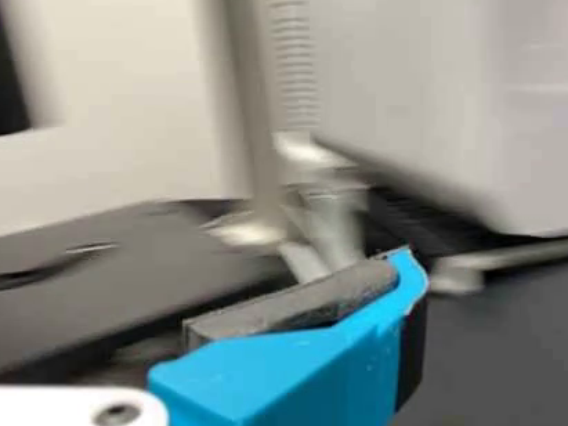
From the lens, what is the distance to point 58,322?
0.291m

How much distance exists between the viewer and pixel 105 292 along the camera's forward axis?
318 mm

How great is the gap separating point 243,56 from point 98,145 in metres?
0.609

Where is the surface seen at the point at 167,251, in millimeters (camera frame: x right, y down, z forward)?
(-66, 22, 364)

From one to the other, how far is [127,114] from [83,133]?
6.6cm

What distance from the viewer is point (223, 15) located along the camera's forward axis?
0.355 metres

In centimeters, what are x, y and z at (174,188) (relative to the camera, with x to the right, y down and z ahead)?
(-16.5, -3.7, 95.9)

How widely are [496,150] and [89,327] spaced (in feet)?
0.715

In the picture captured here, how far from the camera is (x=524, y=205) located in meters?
0.333

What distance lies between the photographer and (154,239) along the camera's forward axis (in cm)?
38.3

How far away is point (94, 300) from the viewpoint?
1.019 feet

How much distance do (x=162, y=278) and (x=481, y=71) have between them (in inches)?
7.70

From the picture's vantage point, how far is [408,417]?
23.0cm

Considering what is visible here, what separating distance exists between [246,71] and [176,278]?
12.3cm

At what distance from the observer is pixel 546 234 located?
341 millimetres

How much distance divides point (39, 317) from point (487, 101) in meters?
0.241

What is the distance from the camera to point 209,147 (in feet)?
3.135

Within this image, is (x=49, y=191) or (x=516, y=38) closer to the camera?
(x=516, y=38)

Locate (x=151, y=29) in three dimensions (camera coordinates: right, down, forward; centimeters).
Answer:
(-18.7, -25.9, 88.8)
